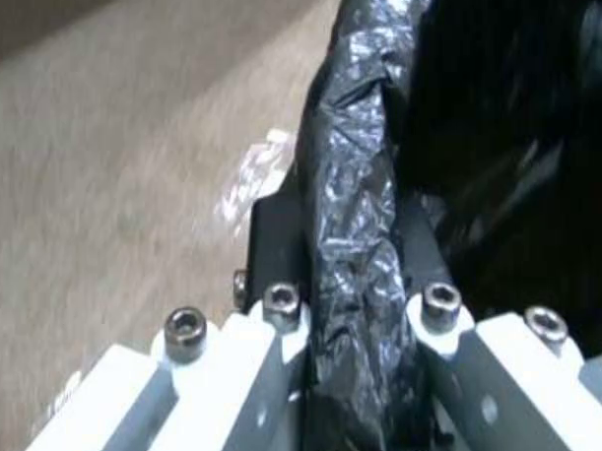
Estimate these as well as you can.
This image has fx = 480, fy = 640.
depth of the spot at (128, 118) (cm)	44.0
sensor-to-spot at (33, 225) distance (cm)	36.3
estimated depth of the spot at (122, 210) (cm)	39.3
